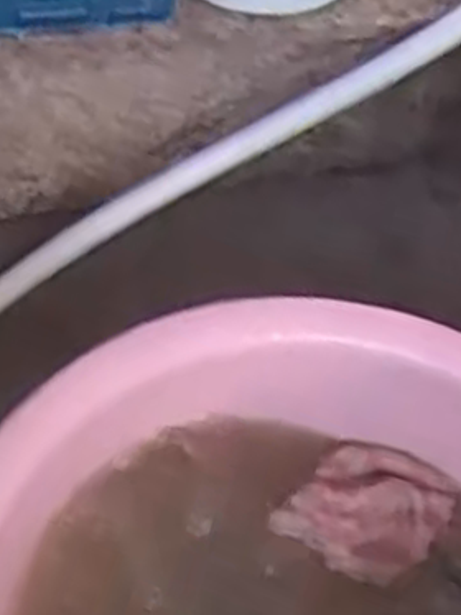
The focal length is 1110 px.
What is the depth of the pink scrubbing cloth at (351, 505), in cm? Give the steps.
Opposite edges: (312, 474), (430, 551)
Actual span ~ 7.0 cm
Span in the image = sqrt((430 - 312)**2 + (551 - 474)**2) = 141 px
Distance = focal length * actual span / span in the image = 1110 * 7.0 / 141 = 55.1 cm
